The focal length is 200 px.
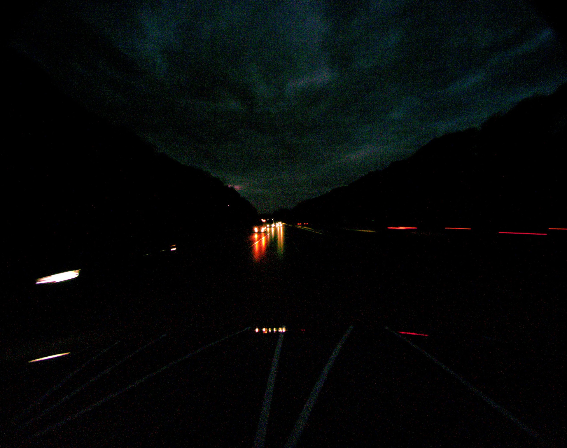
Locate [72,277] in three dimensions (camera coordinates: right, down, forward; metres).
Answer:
(-4.04, 0.97, 3.78)

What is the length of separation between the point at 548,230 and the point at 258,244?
19.7 meters

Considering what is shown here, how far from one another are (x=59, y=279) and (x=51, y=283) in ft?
0.39

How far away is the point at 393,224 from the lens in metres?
43.1

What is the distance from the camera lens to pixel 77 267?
13.4ft

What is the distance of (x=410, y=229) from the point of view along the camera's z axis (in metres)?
19.9

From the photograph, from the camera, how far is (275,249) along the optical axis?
12971 mm

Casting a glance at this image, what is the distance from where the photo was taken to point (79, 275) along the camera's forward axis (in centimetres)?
386

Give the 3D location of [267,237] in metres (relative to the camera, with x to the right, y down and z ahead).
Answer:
(-2.13, 1.35, 24.39)

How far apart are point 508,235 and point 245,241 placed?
825 inches

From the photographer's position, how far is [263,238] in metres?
23.4

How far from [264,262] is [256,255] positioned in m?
1.96

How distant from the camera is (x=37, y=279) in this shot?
12.1 ft

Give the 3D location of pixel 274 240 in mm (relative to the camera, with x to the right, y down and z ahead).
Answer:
(-958, 1393, 19449)

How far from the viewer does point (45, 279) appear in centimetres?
370

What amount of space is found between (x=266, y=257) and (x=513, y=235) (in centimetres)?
1790

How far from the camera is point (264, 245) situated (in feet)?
50.4
